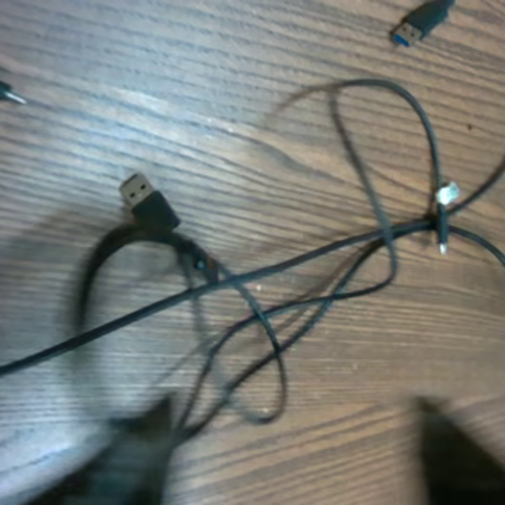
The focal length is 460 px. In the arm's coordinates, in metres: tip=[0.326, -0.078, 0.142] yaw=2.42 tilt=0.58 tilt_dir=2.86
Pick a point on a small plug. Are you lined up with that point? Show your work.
Small plug: pixel (157, 219)
Going straight down, the gripper lands at: (143, 261)
Offset right in the image ≈ 0.008 m
Offset up in the image ≈ 0.020 m
Image right, in the arm's axes = (cos(yaw), sin(yaw)) = (cos(2.42), sin(2.42)) = (-0.751, 0.661)
Image up, in the arm's axes = (-sin(yaw), cos(yaw)) = (-0.661, -0.751)
Move = offset right × image right + offset up × image up = 0.008 × (-0.751, 0.661) + 0.020 × (-0.661, -0.751) = (-0.019, -0.010) m
Target = tip + move = (0.326, -0.078) + (-0.019, -0.010) = (0.307, -0.088) m
Distance to move = √((-0.019)² + (-0.010)²) = 0.021 m
Lined up (within 0.02 m)? 0.021 ≥ 0.02, so no
